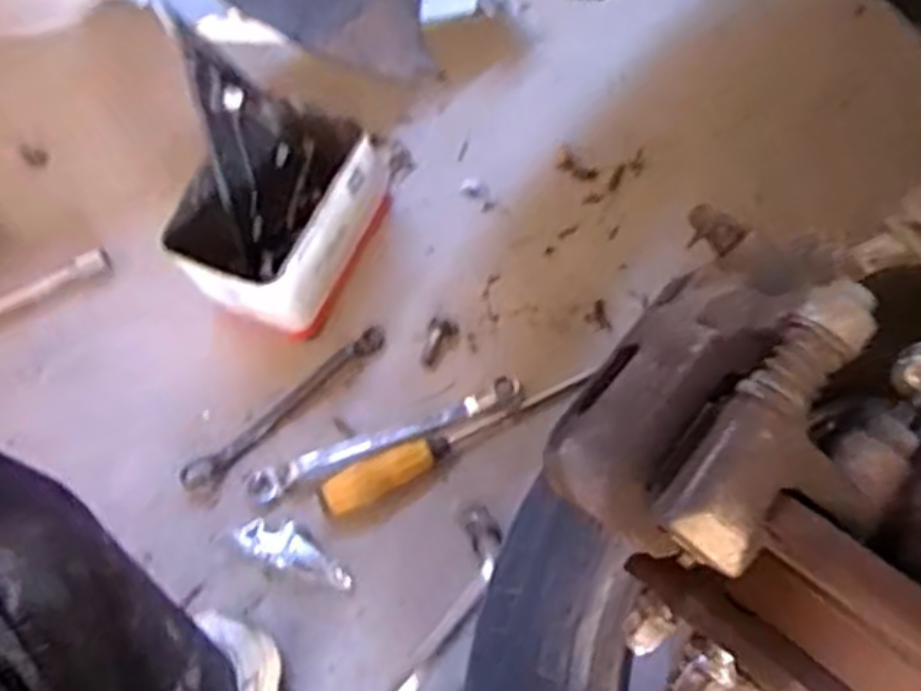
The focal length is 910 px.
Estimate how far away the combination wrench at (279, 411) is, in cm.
75.5
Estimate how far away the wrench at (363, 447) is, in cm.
73.6
